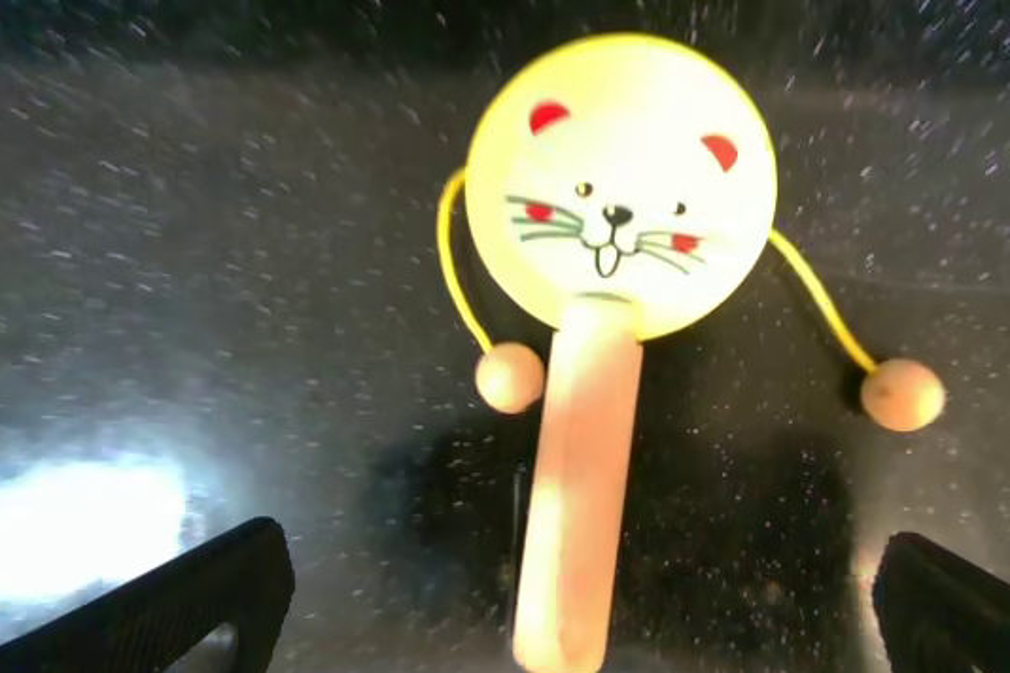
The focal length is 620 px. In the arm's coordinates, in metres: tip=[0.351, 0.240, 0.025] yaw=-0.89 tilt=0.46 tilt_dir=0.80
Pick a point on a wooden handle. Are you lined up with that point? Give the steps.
Wooden handle: at (572, 471)
Where the gripper would land: (585, 536)
Offset right in the picture ≈ -0.002 m
Offset up in the picture ≈ 0.012 m
Picture right, in the arm's axes = (cos(yaw), sin(yaw)) = (cos(-0.89), sin(-0.89)) = (0.629, -0.777)
Picture up, in the arm's axes = (-sin(yaw), cos(yaw)) = (0.777, 0.629)
Move = offset right × picture right + offset up × picture up = -0.002 × (0.629, -0.777) + 0.012 × (0.777, 0.629) = (0.008, 0.009) m
Goal = tip + move = (0.351, 0.240) + (0.008, 0.009) = (0.359, 0.249) m
Length of the move = √(0.008² + 0.009²) = 0.012 m
Lined up (within 0.02 m)? 0.012 < 0.02, so yes
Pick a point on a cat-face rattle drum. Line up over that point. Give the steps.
Cat-face rattle drum: at (621, 205)
Where the gripper would land: (585, 536)
Offset right in the picture ≈ 0.004 m
Offset up in the picture ≈ 0.053 m
Picture right, in the arm's axes = (cos(yaw), sin(yaw)) = (cos(-0.89), sin(-0.89)) = (0.629, -0.777)
Picture up, in the arm's axes = (-sin(yaw), cos(yaw)) = (0.777, 0.629)
Move = offset right × picture right + offset up × picture up = 0.004 × (0.629, -0.777) + 0.053 × (0.777, 0.629) = (0.044, 0.030) m
Goal = tip + move = (0.351, 0.240) + (0.044, 0.030) = (0.395, 0.270) m
Length of the move = √(0.044² + 0.030²) = 0.053 m
Lined up before the move (within 0.02 m)? 0.053 ≥ 0.02, so no
